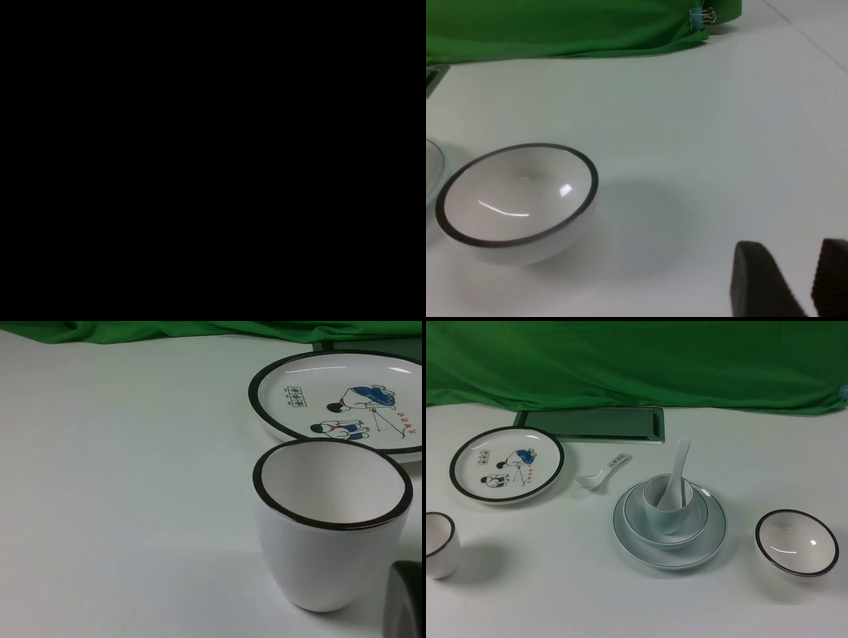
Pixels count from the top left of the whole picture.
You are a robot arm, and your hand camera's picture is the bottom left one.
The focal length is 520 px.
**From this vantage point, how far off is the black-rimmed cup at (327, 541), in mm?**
229

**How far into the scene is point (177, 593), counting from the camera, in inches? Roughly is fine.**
12

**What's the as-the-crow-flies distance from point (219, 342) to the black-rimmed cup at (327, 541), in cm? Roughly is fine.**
43

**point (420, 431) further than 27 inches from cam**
No

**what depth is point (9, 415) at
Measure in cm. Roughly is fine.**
48

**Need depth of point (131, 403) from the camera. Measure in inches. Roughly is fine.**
19

